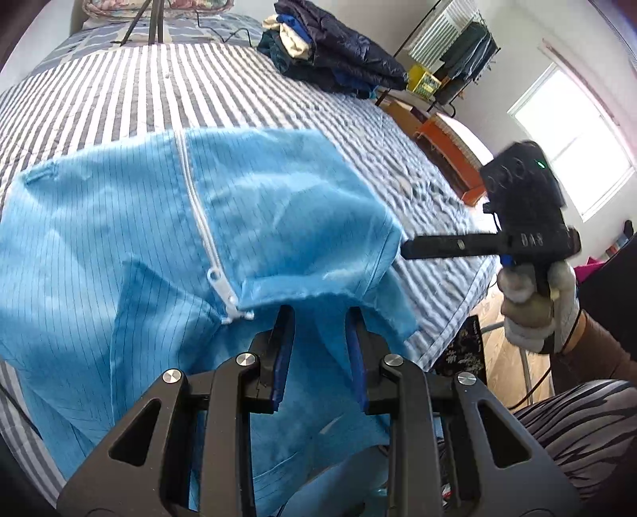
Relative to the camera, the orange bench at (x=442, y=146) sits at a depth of 157 centimeters.
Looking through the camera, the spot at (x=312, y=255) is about 19 centimeters away.
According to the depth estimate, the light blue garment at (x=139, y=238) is 14 centimeters from the camera.
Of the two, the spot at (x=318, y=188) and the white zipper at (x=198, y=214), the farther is the spot at (x=318, y=188).
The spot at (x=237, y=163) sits 20 centimeters from the camera.
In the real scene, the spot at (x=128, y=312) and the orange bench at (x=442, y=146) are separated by 198 centimeters, point to point.
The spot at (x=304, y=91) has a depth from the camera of 43 centimeters.
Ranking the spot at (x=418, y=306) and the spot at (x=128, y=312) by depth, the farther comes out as the spot at (x=418, y=306).
